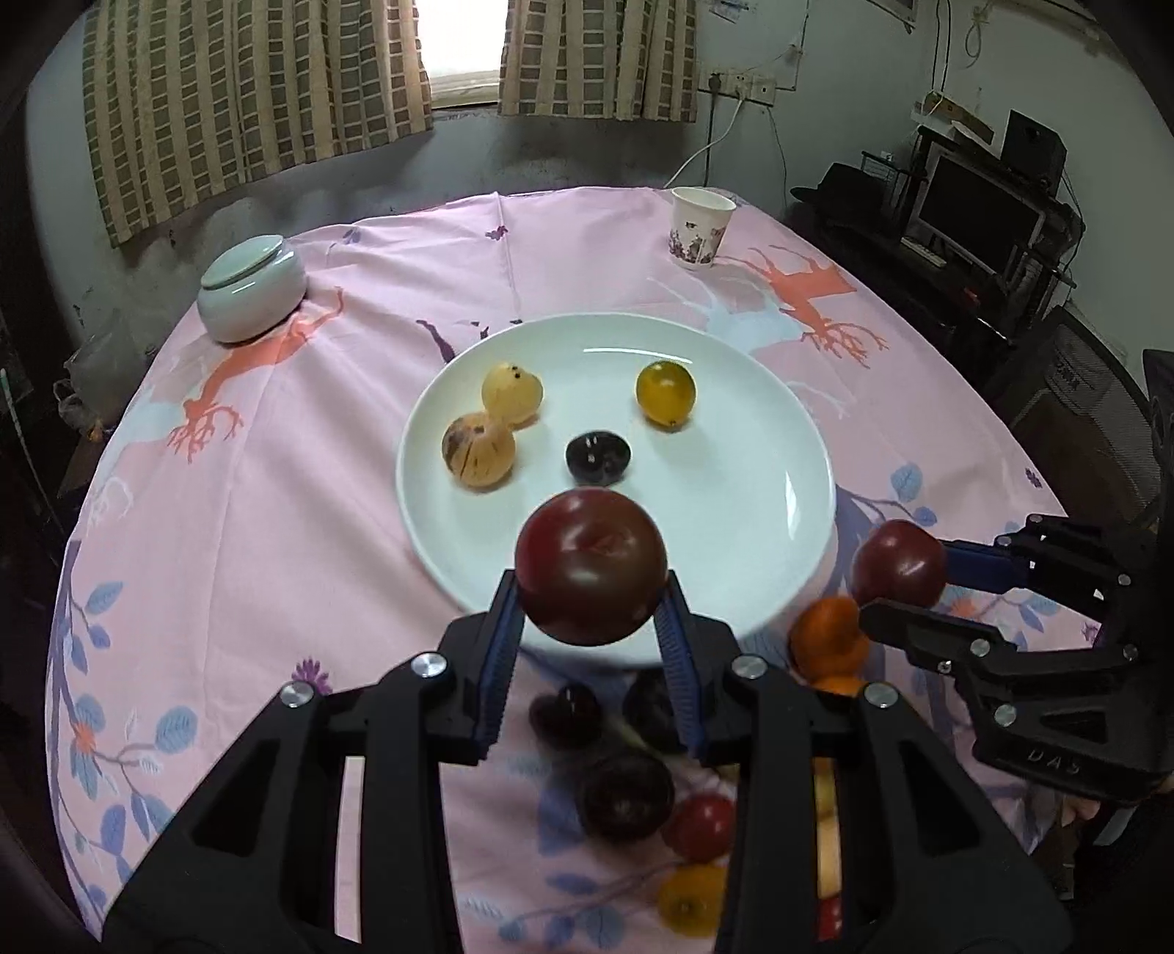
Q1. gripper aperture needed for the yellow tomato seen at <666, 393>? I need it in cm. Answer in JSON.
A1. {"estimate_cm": 3.9}

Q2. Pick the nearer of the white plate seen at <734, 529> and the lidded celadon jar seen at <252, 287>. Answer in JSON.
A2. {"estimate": "white plate"}

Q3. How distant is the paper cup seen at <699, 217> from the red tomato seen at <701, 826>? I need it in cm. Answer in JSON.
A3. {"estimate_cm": 49.6}

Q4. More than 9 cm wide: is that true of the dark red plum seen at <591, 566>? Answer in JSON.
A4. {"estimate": false}

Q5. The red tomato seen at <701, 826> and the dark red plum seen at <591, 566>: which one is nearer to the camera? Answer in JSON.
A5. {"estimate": "dark red plum"}

